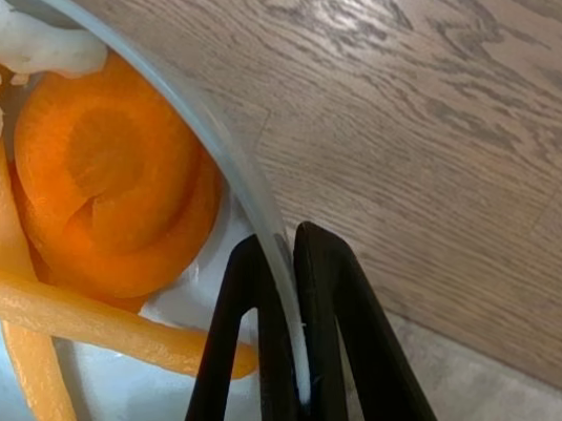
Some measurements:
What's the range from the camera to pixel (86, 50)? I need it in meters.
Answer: 0.105 meters
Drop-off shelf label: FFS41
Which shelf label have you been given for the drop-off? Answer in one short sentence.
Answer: The drop-off shelf label is FFS41.
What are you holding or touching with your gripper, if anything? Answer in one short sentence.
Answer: My gripper's fingers are on either side of the rim of a pale, curved container.
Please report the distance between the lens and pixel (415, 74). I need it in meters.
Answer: 0.705 meters
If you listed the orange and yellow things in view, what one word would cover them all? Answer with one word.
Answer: Food
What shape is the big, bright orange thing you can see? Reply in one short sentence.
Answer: It is roughly round, like a disc.
